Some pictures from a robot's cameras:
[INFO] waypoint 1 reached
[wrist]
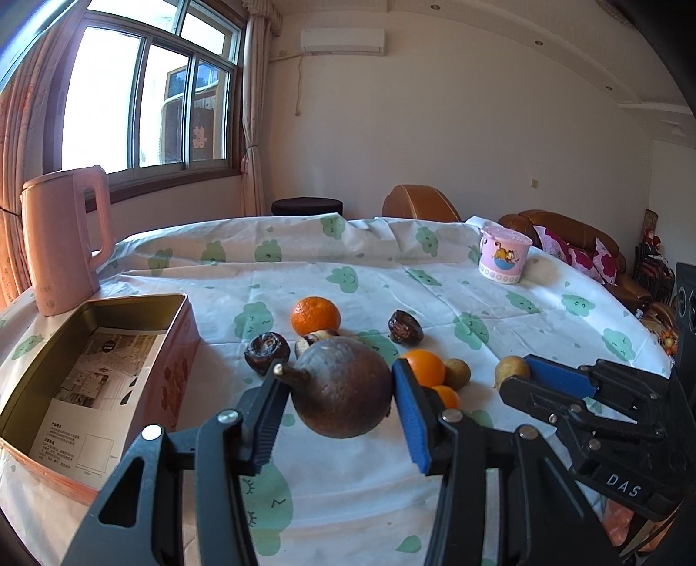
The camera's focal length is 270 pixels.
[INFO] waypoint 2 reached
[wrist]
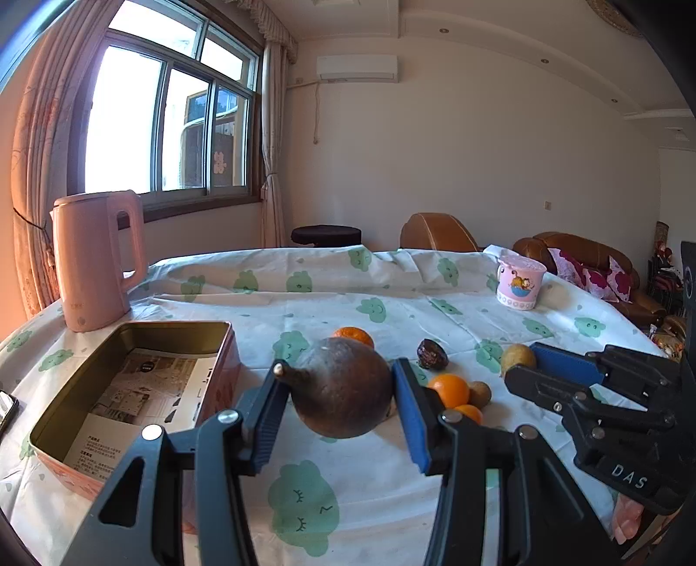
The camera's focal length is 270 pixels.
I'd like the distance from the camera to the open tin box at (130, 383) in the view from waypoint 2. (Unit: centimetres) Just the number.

20.5

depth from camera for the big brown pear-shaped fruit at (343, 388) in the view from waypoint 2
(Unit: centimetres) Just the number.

9.9

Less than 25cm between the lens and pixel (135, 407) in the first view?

Yep

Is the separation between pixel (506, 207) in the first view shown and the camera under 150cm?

Nope

